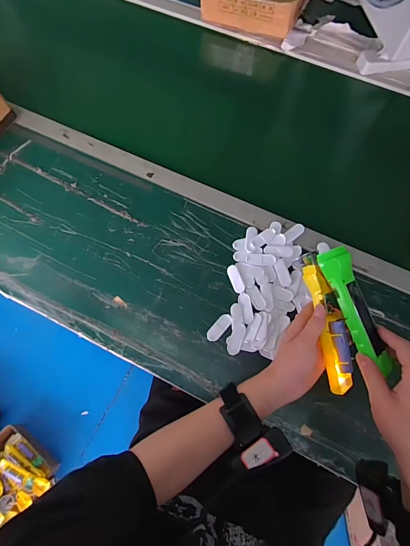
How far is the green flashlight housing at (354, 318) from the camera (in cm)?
40.7
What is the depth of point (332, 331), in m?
0.41
